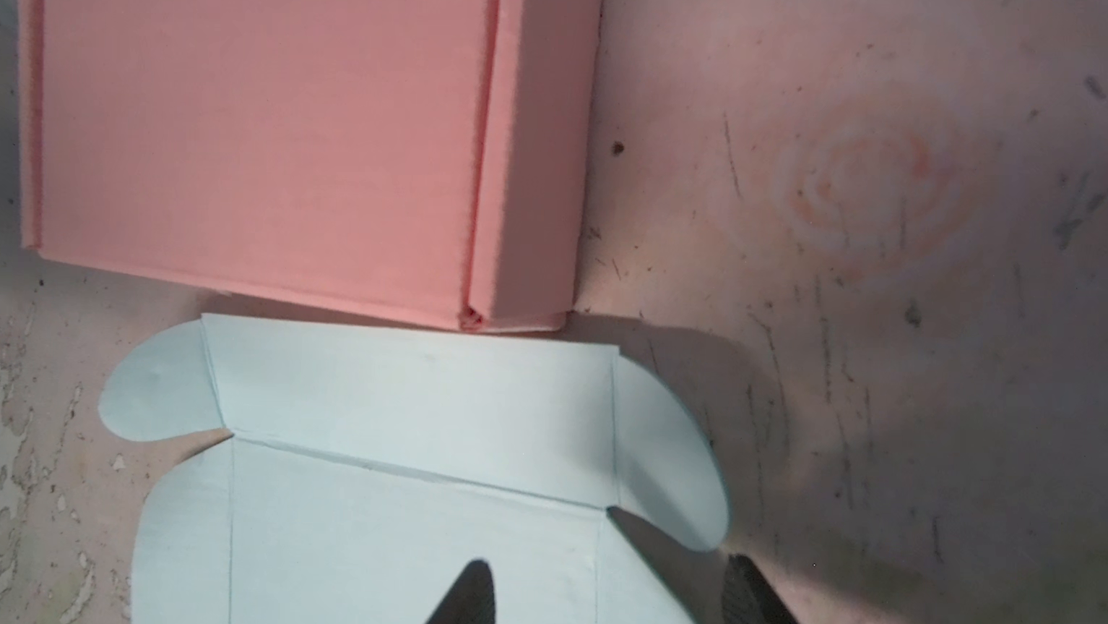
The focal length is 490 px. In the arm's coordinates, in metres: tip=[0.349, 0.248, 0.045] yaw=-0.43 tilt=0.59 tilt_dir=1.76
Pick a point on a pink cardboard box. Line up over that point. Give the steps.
Pink cardboard box: pixel (308, 30)
Going straight down, the gripper lands at: (640, 522)
Gap right in the picture ≈ -0.057 m
Gap up in the picture ≈ 0.104 m
Picture right, in the arm's axes = (cos(yaw), sin(yaw)) = (cos(-0.43), sin(-0.43)) = (0.909, -0.417)
Picture up, in the arm's axes = (-sin(yaw), cos(yaw)) = (0.417, 0.909)
Move = gap right × picture right + gap up × picture up = -0.057 × (0.909, -0.417) + 0.104 × (0.417, 0.909) = (-0.008, 0.118) m
Goal = tip + move = (0.349, 0.248) + (-0.008, 0.118) = (0.341, 0.366) m
Distance to move = √((-0.008)² + 0.118²) = 0.118 m
Lined up before moving (within 0.02 m)? 0.118 ≥ 0.02, so no
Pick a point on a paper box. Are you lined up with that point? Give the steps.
Paper box: pixel (414, 455)
Going straight down, the gripper lands at: (640, 522)
Gap right in the picture ≈ -0.069 m
Gap up in the picture ≈ 0.009 m
Picture right, in the arm's axes = (cos(yaw), sin(yaw)) = (cos(-0.43), sin(-0.43)) = (0.909, -0.417)
Picture up, in the arm's axes = (-sin(yaw), cos(yaw)) = (0.417, 0.909)
Move = gap right × picture right + gap up × picture up = -0.069 × (0.909, -0.417) + 0.009 × (0.417, 0.909) = (-0.059, 0.037) m
Goal = tip + move = (0.349, 0.248) + (-0.059, 0.037) = (0.290, 0.285) m
Distance to move = √((-0.059)² + 0.037²) = 0.070 m
Lined up (within 0.02 m)? 0.070 ≥ 0.02, so no
